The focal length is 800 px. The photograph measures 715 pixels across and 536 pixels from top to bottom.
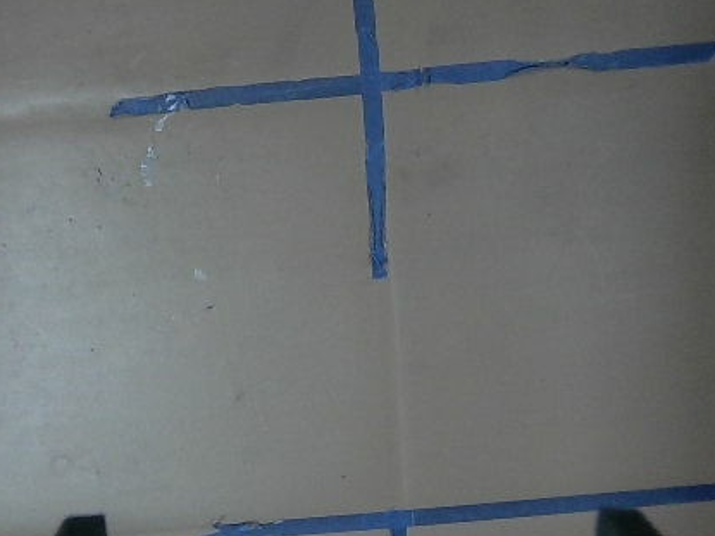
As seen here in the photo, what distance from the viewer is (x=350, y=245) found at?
0.425 m

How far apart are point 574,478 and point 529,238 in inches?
5.49

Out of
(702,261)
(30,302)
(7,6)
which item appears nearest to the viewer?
(7,6)

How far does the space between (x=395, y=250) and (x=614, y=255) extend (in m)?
0.116

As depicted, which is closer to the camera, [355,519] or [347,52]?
[347,52]

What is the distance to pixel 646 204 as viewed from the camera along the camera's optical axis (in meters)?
0.435

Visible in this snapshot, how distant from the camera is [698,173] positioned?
0.434 metres

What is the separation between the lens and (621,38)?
41.6 cm

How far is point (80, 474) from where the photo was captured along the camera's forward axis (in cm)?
43.8

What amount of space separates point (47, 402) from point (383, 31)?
0.267 m

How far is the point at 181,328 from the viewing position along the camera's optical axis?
426 mm

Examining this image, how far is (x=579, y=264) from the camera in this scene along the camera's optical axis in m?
0.438

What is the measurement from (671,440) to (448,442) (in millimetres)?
123

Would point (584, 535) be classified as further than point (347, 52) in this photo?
Yes

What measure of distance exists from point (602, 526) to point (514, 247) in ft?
0.963

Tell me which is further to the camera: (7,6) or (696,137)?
(696,137)

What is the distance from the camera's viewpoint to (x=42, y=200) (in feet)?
1.332

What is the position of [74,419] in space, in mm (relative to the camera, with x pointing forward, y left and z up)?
(431, 155, -83)

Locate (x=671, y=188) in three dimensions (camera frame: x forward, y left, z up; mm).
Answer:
(434, -163, 42)

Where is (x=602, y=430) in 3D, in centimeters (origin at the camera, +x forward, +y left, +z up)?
(45.9, -13.4, -8.9)

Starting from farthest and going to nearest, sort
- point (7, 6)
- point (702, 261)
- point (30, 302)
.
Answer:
point (702, 261), point (30, 302), point (7, 6)

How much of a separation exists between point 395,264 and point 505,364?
0.083 m

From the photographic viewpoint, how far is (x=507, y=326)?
442 millimetres
